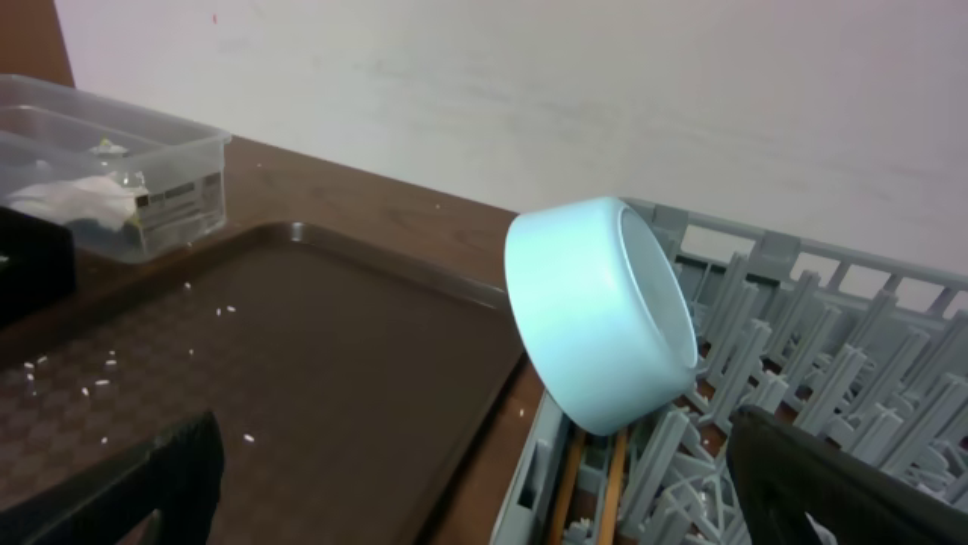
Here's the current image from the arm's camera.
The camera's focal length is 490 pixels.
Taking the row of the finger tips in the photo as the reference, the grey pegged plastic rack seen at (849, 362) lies above it.
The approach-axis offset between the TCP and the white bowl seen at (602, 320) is 10.0 cm.
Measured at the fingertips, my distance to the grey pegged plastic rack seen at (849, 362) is 29.5 cm.
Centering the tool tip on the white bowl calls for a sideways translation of 4.9 cm to the right.
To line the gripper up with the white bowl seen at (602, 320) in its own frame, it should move 4.9 cm to the right and 2.9 cm down.
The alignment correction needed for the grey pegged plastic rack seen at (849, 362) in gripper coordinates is 21.9 cm to the right and 9.9 cm down.
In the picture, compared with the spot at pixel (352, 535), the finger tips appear higher.
